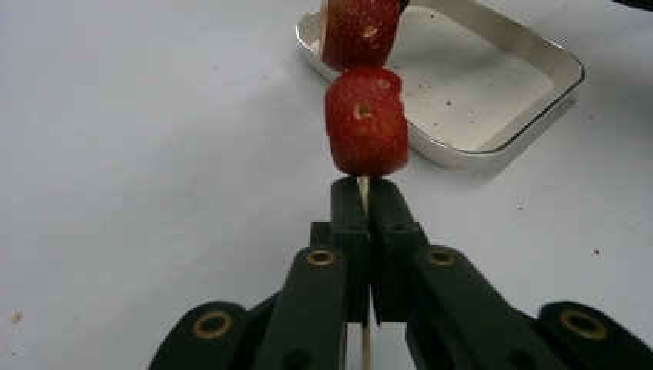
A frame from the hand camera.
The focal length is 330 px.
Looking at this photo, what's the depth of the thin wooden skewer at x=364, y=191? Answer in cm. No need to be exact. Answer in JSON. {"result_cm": 9}
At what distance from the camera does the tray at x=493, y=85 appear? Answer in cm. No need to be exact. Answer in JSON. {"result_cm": 22}
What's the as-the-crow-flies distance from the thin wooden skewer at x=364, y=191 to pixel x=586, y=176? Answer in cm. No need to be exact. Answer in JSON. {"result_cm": 16}
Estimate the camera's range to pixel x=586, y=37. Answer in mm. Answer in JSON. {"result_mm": 279}
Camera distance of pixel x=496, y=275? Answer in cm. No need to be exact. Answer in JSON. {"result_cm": 14}
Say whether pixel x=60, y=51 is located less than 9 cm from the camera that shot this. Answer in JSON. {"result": false}
